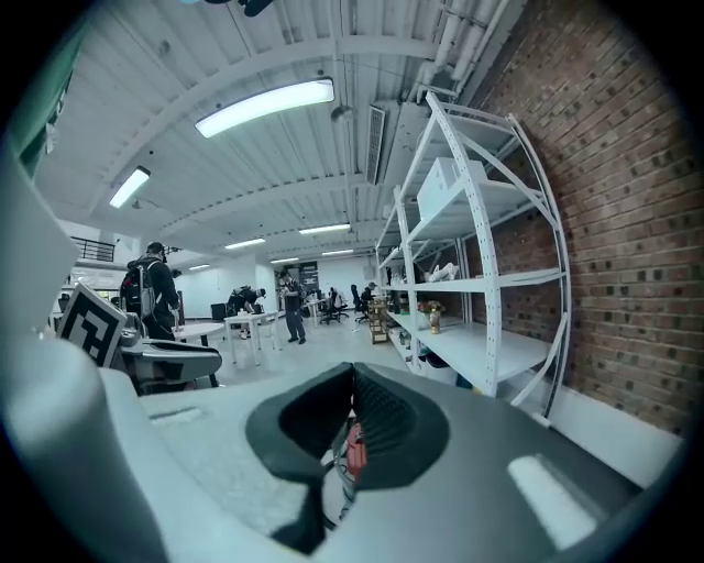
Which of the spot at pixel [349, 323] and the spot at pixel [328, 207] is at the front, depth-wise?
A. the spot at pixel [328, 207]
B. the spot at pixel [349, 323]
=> A
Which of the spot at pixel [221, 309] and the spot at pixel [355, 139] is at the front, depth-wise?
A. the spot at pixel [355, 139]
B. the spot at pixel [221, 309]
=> A
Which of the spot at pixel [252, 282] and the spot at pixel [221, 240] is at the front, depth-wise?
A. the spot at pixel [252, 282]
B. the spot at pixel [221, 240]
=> B
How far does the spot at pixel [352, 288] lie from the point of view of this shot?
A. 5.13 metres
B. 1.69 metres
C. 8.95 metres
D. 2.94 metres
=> A
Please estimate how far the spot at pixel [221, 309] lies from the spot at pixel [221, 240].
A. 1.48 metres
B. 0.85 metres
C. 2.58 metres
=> C
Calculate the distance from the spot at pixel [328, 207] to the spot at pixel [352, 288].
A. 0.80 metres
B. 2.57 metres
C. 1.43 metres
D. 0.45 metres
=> B
